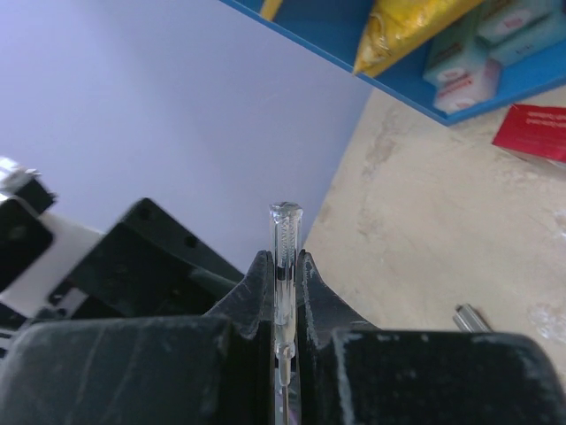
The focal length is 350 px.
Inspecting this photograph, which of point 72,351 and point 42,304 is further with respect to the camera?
point 42,304

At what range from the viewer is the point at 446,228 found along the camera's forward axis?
0.400m

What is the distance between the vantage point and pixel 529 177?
0.325 metres

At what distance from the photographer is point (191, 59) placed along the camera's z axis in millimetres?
643

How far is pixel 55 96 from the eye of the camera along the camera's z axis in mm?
608

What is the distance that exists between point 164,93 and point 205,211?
0.789ft

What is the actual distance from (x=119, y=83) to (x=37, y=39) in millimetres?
138

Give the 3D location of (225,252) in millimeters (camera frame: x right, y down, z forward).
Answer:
(-141, 76, 764)

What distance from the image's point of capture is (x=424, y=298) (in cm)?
39.3

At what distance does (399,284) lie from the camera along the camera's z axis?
0.441 meters

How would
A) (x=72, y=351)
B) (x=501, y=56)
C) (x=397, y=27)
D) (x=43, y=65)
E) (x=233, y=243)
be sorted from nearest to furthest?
1. (x=72, y=351)
2. (x=397, y=27)
3. (x=501, y=56)
4. (x=43, y=65)
5. (x=233, y=243)

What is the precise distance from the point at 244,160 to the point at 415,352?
706 millimetres

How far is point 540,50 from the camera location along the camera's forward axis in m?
0.342

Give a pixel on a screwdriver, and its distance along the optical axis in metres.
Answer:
(283, 235), 0.139 metres

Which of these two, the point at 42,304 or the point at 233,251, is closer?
the point at 42,304

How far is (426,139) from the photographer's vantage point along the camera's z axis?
0.492 meters

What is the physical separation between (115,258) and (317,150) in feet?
1.990

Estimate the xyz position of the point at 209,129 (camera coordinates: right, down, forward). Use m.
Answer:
(-0.159, -0.174, 0.685)
